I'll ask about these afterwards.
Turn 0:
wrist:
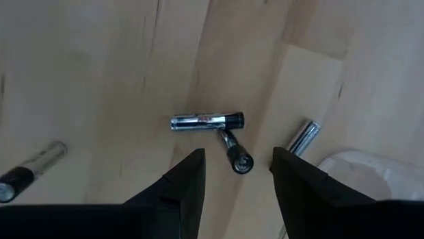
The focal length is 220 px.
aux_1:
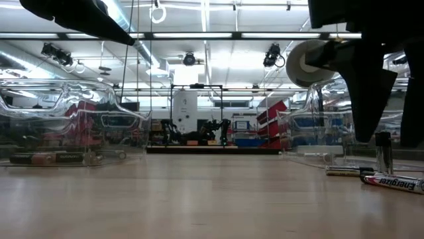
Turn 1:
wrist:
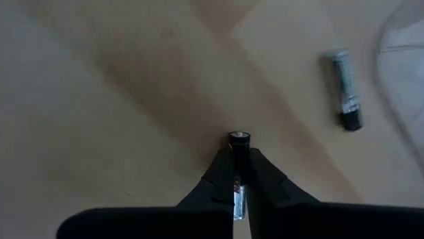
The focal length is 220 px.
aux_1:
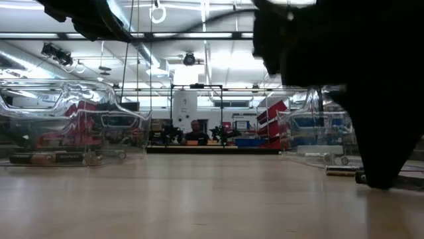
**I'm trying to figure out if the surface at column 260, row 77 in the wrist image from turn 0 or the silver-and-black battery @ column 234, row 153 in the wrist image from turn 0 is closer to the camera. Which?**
Going with the silver-and-black battery @ column 234, row 153 in the wrist image from turn 0.

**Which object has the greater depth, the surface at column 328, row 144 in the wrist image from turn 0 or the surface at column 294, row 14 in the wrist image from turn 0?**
The surface at column 328, row 144 in the wrist image from turn 0 is further away.

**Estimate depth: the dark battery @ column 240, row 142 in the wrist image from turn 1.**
103 mm or so.

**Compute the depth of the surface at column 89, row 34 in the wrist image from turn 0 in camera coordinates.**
114 mm from the camera.

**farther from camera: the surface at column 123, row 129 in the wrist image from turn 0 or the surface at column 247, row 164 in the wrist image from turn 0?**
The surface at column 123, row 129 in the wrist image from turn 0 lies farther out.

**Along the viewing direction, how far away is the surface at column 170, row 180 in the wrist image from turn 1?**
Estimated at 107 mm.

